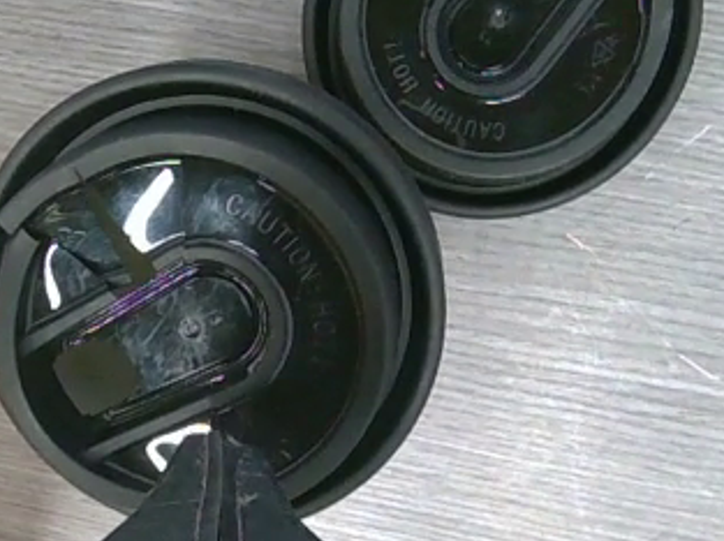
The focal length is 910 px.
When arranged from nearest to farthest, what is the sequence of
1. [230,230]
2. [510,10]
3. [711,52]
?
[230,230] < [510,10] < [711,52]

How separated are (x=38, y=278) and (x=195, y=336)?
29 mm

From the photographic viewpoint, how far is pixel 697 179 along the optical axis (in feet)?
0.826

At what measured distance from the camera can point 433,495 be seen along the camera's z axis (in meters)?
0.265

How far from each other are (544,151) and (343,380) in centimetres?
8.5

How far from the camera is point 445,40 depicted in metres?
0.209

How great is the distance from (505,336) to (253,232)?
0.411 ft

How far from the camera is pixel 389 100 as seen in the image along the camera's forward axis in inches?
8.24

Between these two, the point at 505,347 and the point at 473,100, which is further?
the point at 505,347

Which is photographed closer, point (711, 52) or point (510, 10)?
point (510, 10)

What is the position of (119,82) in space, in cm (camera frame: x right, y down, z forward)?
(-4.2, -3.2, 15.4)

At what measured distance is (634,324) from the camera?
0.257 m

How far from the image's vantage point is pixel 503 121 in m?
0.211

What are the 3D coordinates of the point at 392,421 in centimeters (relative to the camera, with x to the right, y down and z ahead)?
(0.5, 2.7, 16.1)

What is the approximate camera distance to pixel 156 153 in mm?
147

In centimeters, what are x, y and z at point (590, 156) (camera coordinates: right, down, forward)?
(5.1, -2.5, 21.7)

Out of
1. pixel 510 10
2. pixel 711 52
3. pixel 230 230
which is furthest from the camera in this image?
pixel 711 52

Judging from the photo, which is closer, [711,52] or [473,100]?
[473,100]

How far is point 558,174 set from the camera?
0.217 metres

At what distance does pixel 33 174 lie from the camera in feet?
0.516

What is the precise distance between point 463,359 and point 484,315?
1.4 centimetres

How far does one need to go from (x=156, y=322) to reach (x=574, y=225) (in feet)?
0.451

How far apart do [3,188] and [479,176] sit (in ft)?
0.345
